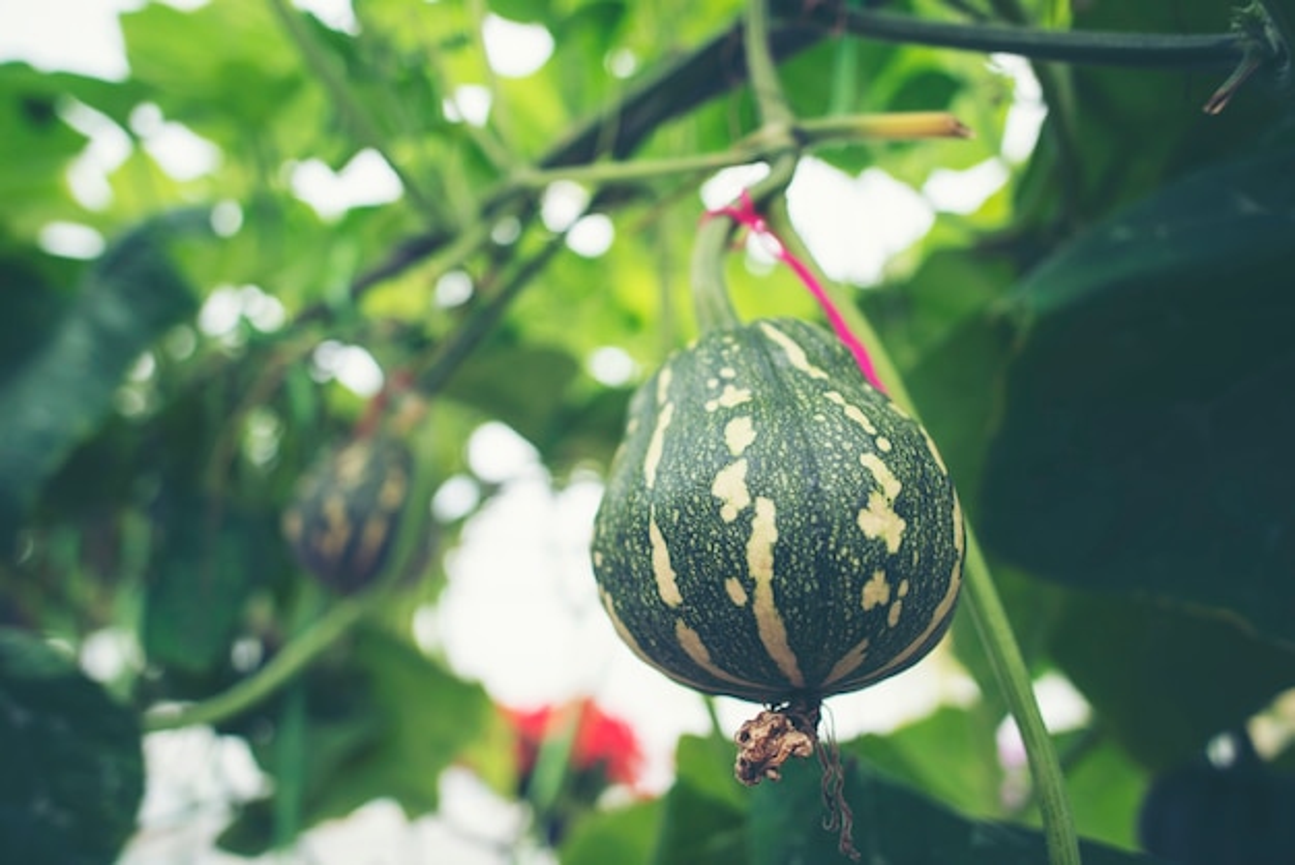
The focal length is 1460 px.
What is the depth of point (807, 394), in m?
0.40
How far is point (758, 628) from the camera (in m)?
0.38
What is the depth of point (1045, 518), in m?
0.54
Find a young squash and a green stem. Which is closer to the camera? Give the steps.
Young squash: pixel (774, 522), depth ≈ 38.2 cm
Green stem: pixel (754, 150), depth ≈ 44.5 cm
Comparison: 38.2 < 44.5
Answer: young squash
